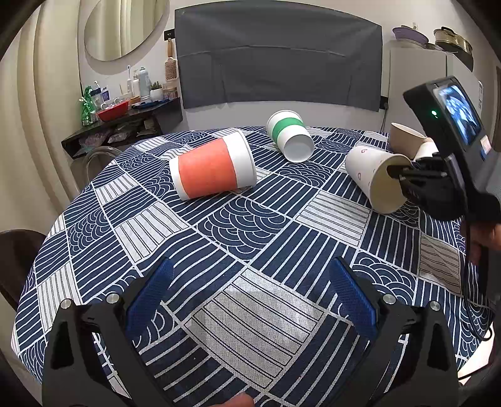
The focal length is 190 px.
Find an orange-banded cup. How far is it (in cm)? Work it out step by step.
Location: (213, 169)
Edges: (174, 185), (252, 155)
Apparent span = √((252 - 174)² + (185 - 155)²) = 84 px
Physical span ≈ 9.1 cm
Depth = focal length · physical span / apparent span = 190 · 9.1 / 84 = 20.6 cm
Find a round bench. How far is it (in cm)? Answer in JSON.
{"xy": [250, 225], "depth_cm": 19.4}
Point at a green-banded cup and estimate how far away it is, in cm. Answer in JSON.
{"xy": [290, 135], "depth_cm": 27.8}
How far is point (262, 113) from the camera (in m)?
0.939
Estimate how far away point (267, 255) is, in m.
0.164
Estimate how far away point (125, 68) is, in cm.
69.0
